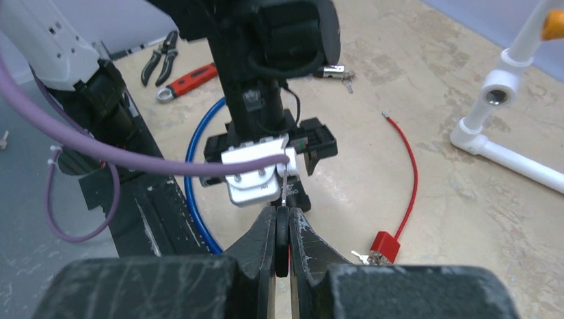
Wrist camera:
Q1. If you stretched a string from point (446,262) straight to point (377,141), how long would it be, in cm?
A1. 21.2 centimeters

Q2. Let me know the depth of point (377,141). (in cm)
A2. 50.1 centimeters

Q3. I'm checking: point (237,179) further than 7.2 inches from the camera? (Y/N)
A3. Y

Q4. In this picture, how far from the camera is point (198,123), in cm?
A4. 54.0 centimeters

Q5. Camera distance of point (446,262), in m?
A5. 0.388 meters

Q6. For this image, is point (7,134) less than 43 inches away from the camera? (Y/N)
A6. Y

